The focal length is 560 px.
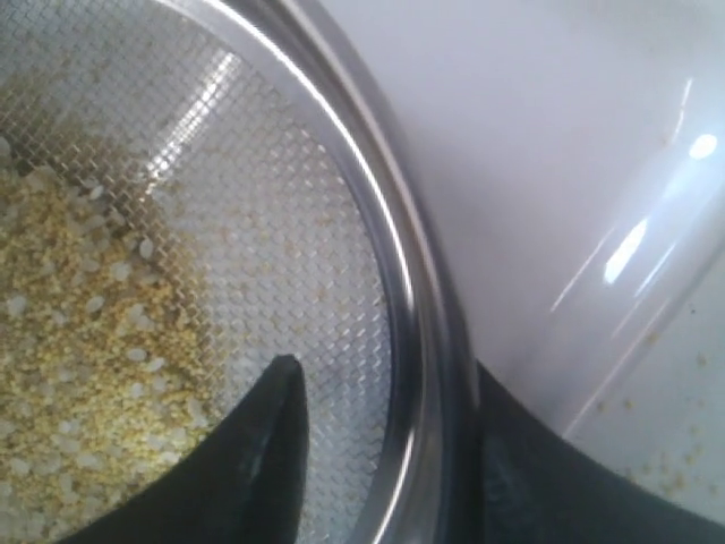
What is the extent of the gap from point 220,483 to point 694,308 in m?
0.100

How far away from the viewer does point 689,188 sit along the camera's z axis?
11.4 centimetres

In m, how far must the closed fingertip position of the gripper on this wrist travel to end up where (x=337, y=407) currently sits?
0.012

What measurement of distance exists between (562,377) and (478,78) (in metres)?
0.066

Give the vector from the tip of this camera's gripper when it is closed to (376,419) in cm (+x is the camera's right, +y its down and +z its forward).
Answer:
(0.2, 0.5, 0.8)

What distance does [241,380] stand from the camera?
0.129 m

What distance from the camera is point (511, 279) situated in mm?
119

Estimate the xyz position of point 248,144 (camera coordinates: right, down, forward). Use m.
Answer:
(-0.026, -0.024, 0.129)

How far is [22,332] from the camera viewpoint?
123 millimetres

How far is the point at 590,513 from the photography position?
0.061 m

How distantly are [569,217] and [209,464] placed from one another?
0.084 m

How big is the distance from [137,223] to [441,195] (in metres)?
0.070

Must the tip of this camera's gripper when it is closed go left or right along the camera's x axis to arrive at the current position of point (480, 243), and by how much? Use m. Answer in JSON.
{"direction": "right", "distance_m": 0.024}

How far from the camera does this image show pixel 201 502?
2.71 inches

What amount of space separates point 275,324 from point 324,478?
0.037 meters

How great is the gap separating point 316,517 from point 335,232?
65 mm

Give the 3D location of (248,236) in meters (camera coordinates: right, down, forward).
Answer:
(-0.026, -0.003, 0.131)

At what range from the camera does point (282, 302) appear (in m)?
0.130

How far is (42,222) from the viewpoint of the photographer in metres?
0.125

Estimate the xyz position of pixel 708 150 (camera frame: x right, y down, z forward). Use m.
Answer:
(0.070, -0.020, 0.113)

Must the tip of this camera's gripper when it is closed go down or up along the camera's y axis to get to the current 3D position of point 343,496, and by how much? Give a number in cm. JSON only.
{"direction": "down", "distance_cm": 2.3}

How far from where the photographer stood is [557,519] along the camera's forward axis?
0.196 feet
